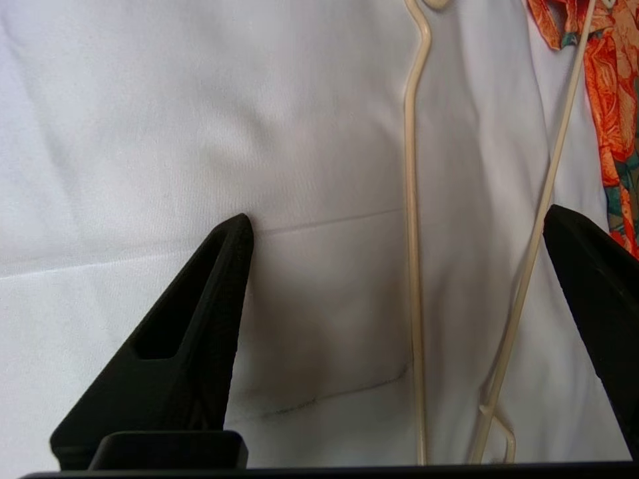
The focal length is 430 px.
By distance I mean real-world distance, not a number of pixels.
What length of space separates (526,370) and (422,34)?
6.63 inches

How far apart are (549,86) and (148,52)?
0.732 feet

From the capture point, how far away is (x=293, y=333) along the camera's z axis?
0.137 m

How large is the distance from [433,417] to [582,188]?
0.180 m

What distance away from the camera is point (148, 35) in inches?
4.69

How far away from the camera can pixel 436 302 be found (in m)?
0.172

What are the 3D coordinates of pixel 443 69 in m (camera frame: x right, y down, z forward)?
(0.056, -0.076, 0.189)

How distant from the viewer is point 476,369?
18.6 cm

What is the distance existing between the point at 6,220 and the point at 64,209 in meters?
0.011

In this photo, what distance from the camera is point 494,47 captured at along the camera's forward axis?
213 millimetres

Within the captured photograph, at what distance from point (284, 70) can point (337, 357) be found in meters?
0.096

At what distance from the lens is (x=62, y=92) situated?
10.8cm

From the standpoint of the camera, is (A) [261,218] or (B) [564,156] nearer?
(A) [261,218]

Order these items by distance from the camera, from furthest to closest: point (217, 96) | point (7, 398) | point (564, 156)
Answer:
point (564, 156), point (217, 96), point (7, 398)

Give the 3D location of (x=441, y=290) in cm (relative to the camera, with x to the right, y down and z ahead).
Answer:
(5.1, 2.1, 17.5)

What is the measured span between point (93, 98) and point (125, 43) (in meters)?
0.018

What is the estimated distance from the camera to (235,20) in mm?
133

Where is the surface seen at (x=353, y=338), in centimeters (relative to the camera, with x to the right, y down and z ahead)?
(1.2, 3.4, 14.8)

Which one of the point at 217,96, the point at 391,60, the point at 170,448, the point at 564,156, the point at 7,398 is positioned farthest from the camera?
the point at 564,156

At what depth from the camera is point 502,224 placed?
8.08 inches

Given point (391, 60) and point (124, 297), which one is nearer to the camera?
point (124, 297)

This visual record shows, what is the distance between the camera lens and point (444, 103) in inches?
7.39
